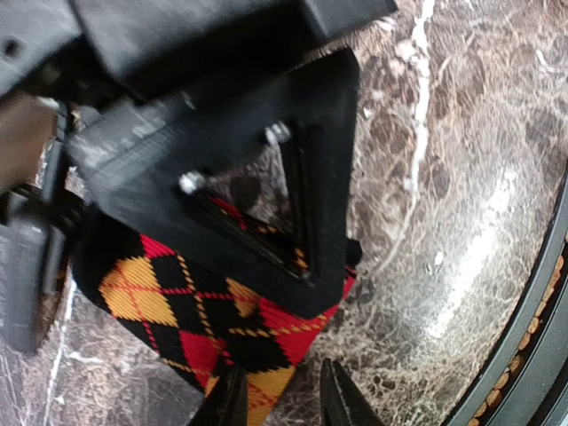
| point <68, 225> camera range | 3 inches |
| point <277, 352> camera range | 4 inches |
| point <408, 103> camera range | 5 inches |
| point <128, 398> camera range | 5 inches |
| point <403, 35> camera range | 5 inches |
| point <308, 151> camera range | 3 inches |
